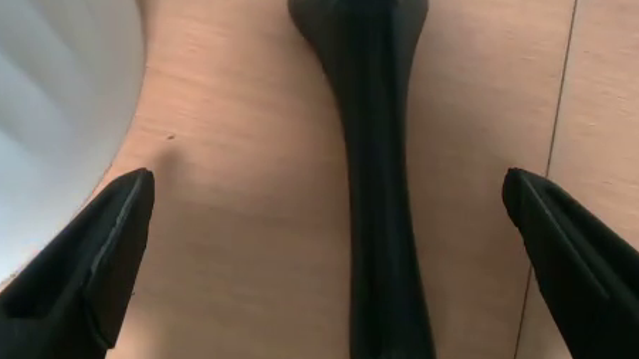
[request] Camera-to-black utensil handle at (367,180) range? Tell me briefly.
[reply] About 13.3 cm from the camera.
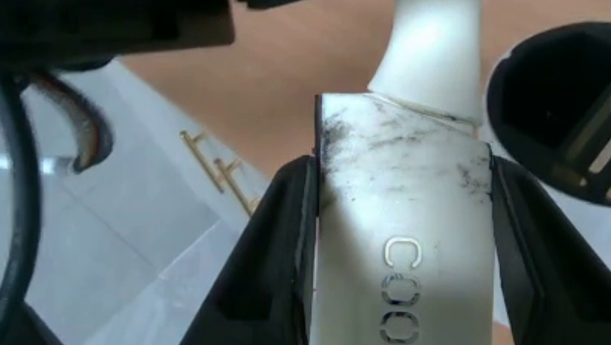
[request] Camera-to-tilted white slotted spatula at (405,308) range? Tell me briefly.
[reply] About 11.6 cm from the camera.
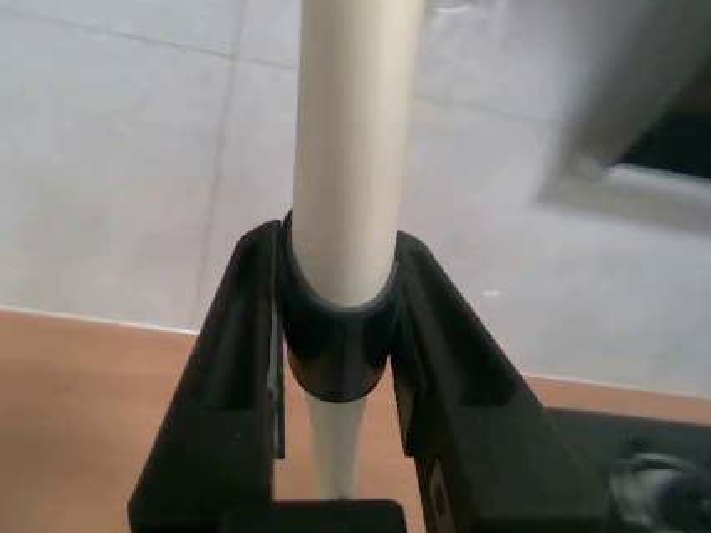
[request] Camera-to-point at (624,24) range? Tell me briefly.
[reply] About 66.6 cm from the camera.
